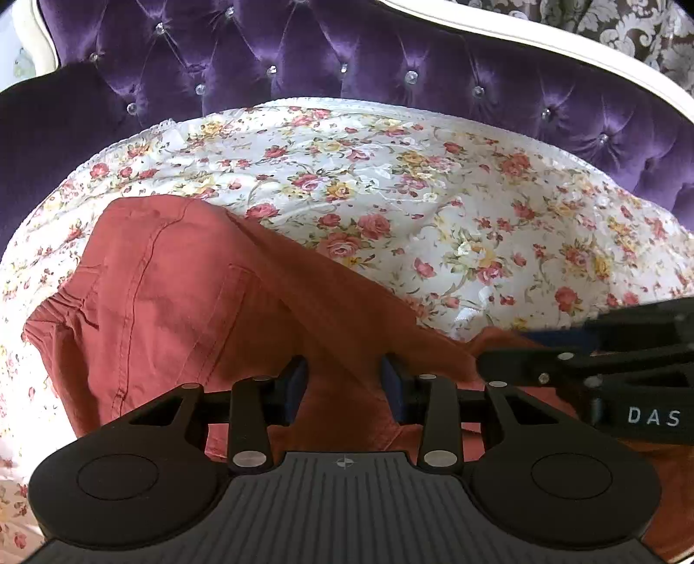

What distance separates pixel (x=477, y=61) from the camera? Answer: 31.9 centimeters
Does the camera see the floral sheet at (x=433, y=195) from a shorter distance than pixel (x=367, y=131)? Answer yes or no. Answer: yes
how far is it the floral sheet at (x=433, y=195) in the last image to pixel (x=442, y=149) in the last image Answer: 9.1 centimeters
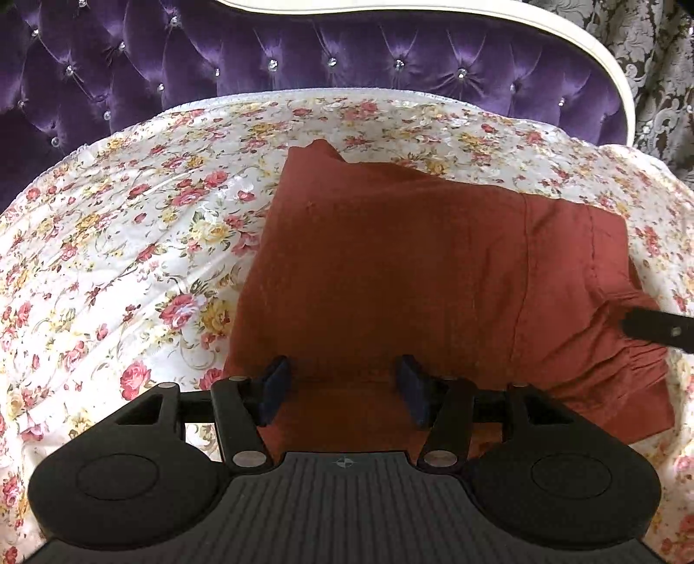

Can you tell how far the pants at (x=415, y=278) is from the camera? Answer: 15.8 centimeters
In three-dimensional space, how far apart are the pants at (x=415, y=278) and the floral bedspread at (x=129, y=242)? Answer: 22.0 centimeters
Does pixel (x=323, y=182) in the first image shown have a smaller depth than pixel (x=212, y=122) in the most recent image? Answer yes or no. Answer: yes
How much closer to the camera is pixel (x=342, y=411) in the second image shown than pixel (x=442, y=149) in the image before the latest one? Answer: 18.3 centimeters
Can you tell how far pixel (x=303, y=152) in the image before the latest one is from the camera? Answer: 30.2 centimeters
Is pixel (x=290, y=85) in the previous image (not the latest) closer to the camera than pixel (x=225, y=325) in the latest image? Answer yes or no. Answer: no
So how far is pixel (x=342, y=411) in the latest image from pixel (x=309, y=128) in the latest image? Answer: 30.9 centimeters
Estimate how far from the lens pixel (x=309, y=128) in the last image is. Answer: 33.0 centimeters
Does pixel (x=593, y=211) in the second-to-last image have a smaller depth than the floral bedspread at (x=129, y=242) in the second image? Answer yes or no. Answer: no
